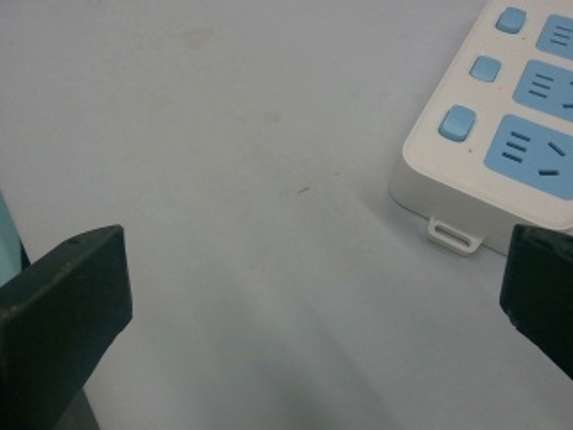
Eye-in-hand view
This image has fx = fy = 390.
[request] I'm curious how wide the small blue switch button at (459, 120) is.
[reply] 0.5 in.
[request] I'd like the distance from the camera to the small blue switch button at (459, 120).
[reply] 6.4 in.
